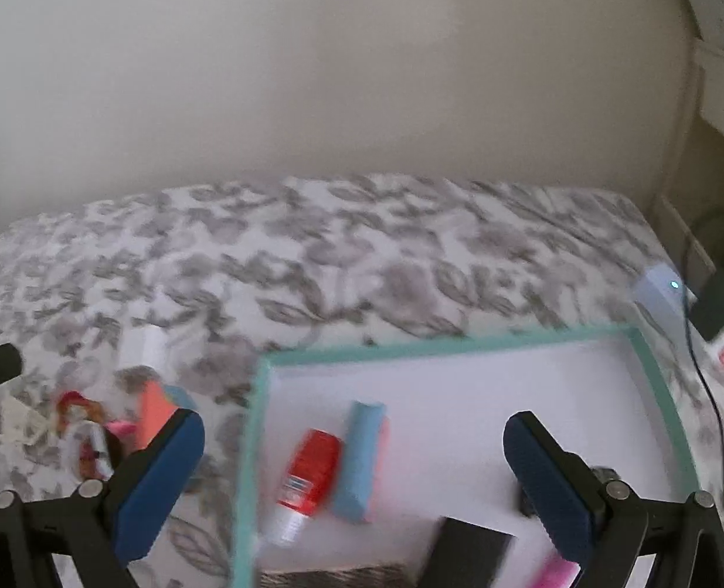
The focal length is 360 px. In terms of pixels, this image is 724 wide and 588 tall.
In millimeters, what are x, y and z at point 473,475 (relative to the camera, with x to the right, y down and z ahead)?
(69, 111, 195)

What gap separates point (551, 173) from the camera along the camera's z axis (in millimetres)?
454

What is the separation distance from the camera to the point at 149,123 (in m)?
0.45

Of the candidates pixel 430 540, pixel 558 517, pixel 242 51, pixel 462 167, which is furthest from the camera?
pixel 462 167

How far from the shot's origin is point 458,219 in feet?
1.23

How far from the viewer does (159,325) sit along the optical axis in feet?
0.98

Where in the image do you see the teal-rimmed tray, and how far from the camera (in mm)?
(432, 347), 235 mm

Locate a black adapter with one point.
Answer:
(719, 297)

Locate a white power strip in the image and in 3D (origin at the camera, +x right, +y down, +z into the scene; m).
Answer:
(660,292), at (0.281, -0.005, 0.254)

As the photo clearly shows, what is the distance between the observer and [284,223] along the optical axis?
1.277 ft

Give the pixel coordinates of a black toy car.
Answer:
[602, 476]

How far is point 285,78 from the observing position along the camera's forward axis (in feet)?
1.34

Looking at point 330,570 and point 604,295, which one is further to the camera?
point 604,295

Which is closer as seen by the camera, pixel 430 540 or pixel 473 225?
pixel 430 540

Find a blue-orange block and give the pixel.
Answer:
(359,458)

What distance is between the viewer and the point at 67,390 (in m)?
0.25

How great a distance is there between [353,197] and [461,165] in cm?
17.1

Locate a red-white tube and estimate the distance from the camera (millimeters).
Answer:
(306,481), 182 millimeters

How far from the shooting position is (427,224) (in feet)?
1.22

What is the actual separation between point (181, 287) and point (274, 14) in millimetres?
356

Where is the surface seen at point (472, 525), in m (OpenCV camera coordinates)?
(0.057, 0.116, 0.149)

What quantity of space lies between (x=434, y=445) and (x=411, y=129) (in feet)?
1.29

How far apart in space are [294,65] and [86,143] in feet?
1.35
